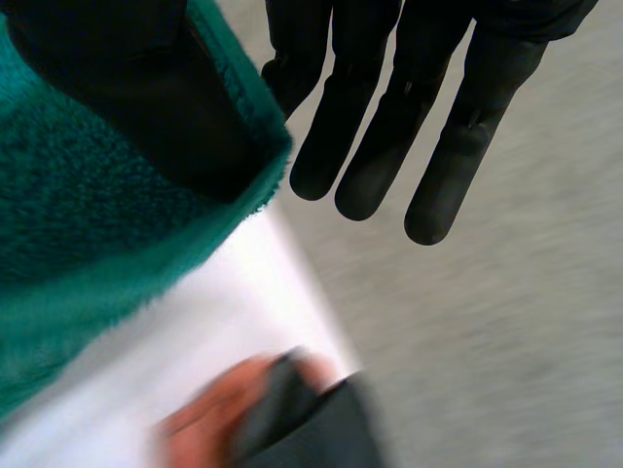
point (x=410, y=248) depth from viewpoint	23 in
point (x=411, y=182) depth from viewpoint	22 in
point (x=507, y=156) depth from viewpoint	20 in
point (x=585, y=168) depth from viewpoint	19 in
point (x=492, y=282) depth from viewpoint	22 in
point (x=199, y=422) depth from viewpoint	11 in
